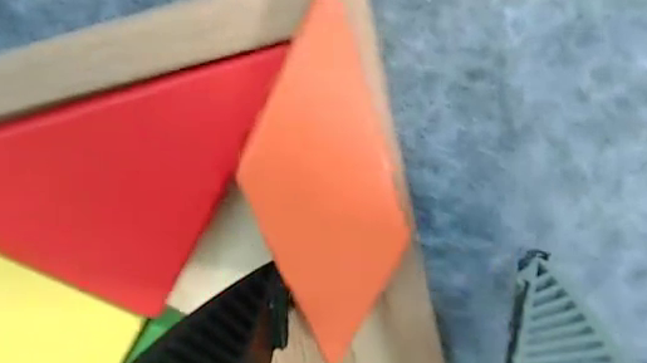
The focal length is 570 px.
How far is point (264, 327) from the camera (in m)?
0.113
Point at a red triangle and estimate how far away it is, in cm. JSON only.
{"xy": [94, 204], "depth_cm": 11.3}
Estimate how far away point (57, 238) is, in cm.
11.6
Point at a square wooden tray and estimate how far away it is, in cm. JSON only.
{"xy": [413, 330], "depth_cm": 12.7}
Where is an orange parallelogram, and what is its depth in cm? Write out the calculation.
Pixel: (327, 191)
Opposite edges: (253, 207), (397, 147)
Size in the image = sqrt((397 - 253)^2 + (207 - 147)^2) = 156 px
Physical size ≈ 3.1 cm
Distance = focal length * physical size / size in the image = 570 * 3.1 / 156 = 11.3 cm
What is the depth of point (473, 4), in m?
0.103
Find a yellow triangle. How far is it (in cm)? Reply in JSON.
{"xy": [8, 330], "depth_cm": 12.7}
